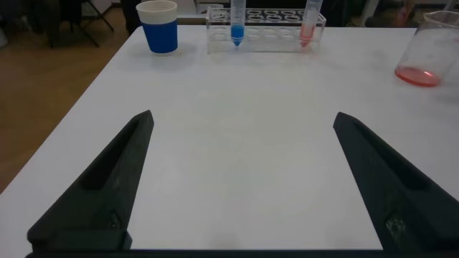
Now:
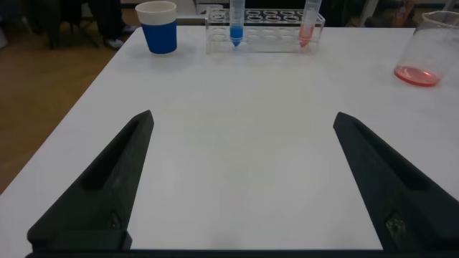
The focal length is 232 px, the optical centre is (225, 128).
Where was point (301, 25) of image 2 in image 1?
[302, 25]
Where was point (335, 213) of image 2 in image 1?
[336, 213]
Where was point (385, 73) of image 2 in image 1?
[386, 73]
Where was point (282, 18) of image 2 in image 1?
[283, 18]
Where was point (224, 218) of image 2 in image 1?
[224, 218]
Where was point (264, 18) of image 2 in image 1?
[265, 18]
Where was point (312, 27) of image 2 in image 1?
[313, 27]
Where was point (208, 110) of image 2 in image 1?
[208, 109]
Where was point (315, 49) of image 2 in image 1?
[317, 49]
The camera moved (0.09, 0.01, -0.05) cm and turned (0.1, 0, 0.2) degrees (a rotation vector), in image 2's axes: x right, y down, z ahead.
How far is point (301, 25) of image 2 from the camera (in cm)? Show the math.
Same point in image 1: (302, 25)
Lens distortion: small
Corrected for the turn = (302, 25) rotated by (-0.1, 0, -0.2) degrees = (302, 25)
Shift in x = 302 - 301 = 1 px, too small to triangulate
Depth ~ 47.1 cm
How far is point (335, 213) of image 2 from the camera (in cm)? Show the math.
Same point in image 1: (336, 213)
Lens distortion: small
Corrected for the turn = (336, 213) rotated by (-0.1, 0, -0.2) degrees = (336, 213)
Shift in x = 336 - 335 = 1 px, too small to triangulate
Depth ~ 23.5 cm
